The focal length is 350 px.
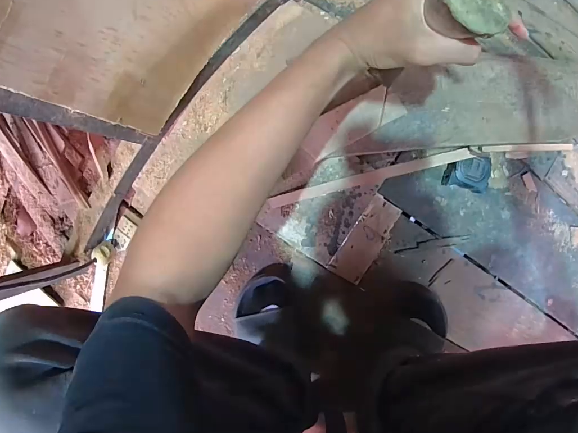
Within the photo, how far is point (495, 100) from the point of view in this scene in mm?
410

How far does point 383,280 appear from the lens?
53.9cm

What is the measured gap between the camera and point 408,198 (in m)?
0.52

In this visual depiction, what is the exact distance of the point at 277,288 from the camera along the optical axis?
0.54 metres

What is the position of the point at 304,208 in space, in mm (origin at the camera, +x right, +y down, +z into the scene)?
(24, -12, 540)

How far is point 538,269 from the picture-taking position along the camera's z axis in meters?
0.50

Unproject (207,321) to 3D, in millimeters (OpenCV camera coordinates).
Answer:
(-151, 182, 584)

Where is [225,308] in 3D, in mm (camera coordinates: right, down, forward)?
(-112, 154, 574)

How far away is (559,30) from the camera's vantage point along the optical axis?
0.45 m

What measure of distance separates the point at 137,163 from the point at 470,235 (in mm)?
548

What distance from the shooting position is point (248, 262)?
56.3 centimetres

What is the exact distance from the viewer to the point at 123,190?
511 mm

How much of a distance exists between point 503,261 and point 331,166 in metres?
0.34

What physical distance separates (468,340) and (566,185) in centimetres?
33.8

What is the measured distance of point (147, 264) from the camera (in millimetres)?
217

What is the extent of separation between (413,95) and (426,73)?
3.9cm

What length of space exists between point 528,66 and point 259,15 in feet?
1.39
